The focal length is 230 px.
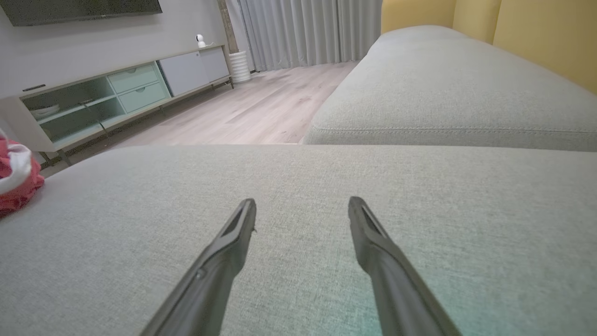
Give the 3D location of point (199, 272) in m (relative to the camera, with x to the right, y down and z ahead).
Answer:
(-0.031, 0.026, 0.070)

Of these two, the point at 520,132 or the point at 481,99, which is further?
the point at 481,99

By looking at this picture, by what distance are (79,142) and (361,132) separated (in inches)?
88.19

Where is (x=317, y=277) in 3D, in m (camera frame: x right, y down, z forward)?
(0.011, 0.053, 0.134)

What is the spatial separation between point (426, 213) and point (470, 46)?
3.189 feet

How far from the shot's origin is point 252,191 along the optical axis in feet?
0.730

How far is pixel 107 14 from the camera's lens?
1763mm

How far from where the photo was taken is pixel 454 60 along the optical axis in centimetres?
61.5

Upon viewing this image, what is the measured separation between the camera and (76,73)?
169.6 centimetres

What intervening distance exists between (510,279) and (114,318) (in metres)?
0.226

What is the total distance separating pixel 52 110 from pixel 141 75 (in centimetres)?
65.4

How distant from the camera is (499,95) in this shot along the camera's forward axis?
1.290ft

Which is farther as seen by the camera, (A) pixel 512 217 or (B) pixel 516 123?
(B) pixel 516 123

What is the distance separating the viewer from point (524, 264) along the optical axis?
4.75 inches

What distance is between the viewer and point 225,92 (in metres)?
2.719

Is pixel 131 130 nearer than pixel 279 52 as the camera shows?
Yes

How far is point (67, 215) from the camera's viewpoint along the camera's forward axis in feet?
0.838

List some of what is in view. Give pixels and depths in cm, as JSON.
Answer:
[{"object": "low cabinet", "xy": [135, 88], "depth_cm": 180.2}]
